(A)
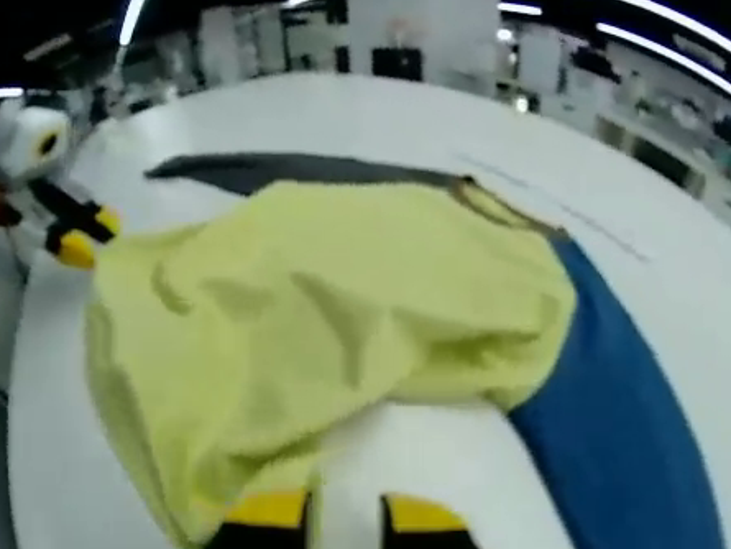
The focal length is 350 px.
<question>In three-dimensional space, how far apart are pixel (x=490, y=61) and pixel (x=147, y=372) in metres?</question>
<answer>It's about 2.76m.</answer>
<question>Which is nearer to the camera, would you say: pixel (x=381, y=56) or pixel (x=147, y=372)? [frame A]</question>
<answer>The nearer one is pixel (x=147, y=372).</answer>
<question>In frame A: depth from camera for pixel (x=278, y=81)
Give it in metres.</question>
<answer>I'd estimate 1.39m.</answer>
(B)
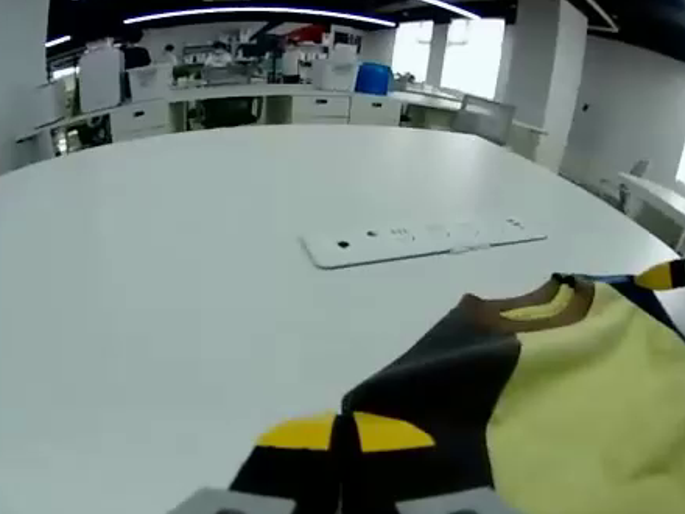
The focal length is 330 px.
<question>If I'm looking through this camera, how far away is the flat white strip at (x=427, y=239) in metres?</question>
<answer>Close to 0.31m.</answer>
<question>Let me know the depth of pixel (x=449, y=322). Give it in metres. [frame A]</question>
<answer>Depth: 0.19m.</answer>
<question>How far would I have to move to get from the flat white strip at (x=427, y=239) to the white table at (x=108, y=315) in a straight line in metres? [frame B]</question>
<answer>Somewhere around 0.28m.</answer>
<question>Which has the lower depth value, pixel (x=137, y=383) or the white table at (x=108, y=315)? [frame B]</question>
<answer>Pixel (x=137, y=383) is in front.</answer>
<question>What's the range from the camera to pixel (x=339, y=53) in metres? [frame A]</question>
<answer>Looks like 3.07m.</answer>
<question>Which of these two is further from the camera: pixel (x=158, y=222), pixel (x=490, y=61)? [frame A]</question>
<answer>pixel (x=490, y=61)</answer>
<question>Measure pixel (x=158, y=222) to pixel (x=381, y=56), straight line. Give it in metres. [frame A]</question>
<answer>It's about 2.71m.</answer>
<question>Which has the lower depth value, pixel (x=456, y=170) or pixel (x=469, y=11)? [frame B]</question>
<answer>Pixel (x=456, y=170) is closest.</answer>
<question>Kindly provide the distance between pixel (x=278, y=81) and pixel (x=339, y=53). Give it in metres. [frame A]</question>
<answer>My estimate is 2.21m.</answer>
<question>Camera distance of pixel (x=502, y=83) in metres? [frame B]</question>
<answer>It's roughly 4.34m from the lens.</answer>
